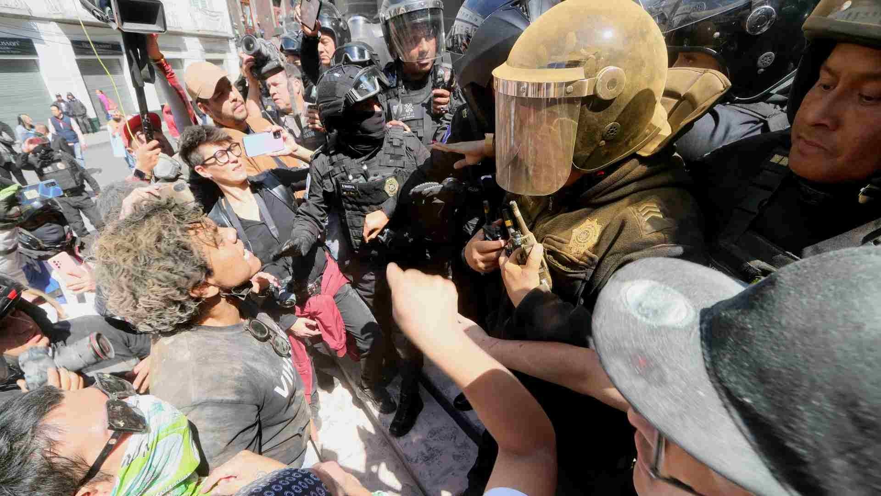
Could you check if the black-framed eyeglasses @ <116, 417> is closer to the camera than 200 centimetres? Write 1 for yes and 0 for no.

1

